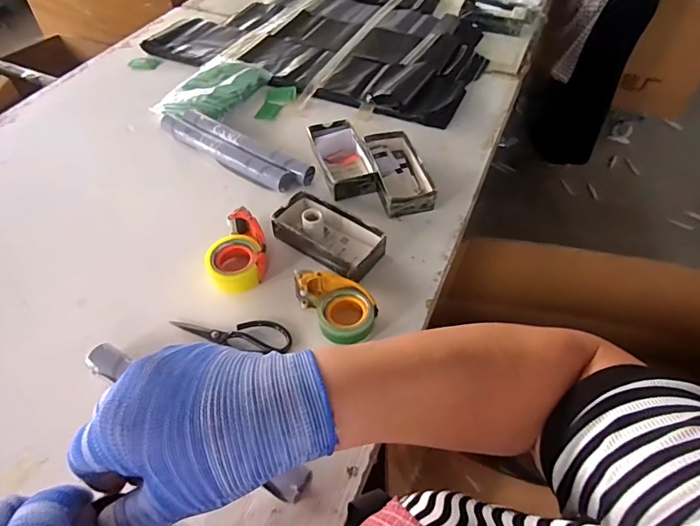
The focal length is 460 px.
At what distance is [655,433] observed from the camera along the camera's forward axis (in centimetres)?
24.4

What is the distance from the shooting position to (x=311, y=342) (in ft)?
2.551

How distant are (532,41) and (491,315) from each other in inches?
38.77

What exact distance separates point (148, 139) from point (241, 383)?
108.2cm

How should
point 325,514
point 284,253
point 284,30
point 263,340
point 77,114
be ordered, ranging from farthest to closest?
point 284,30 → point 77,114 → point 284,253 → point 263,340 → point 325,514

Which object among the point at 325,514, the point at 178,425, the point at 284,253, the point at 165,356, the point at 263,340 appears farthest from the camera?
the point at 284,253

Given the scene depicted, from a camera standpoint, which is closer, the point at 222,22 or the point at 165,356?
the point at 165,356

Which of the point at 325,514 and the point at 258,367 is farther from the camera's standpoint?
the point at 325,514

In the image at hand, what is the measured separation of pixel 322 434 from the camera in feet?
0.758

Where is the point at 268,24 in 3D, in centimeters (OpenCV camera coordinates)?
(-27.0, -79.1, 152.5)

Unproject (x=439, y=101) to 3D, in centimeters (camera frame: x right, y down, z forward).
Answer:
(24.6, -44.4, 126.3)

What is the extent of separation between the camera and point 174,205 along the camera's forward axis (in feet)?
3.428

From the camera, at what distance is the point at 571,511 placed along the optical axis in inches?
10.50

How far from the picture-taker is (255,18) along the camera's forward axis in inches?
62.37

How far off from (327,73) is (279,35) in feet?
1.003

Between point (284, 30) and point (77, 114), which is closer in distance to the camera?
point (77, 114)

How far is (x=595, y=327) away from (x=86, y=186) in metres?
1.605

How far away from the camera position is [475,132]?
1.204 m

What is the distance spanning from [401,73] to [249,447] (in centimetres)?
126.9

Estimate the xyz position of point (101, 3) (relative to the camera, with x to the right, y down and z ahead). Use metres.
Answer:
(-1.153, -1.203, 2.129)

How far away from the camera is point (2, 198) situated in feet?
3.289

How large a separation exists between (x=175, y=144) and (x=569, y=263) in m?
1.272

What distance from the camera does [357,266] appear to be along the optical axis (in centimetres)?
83.2
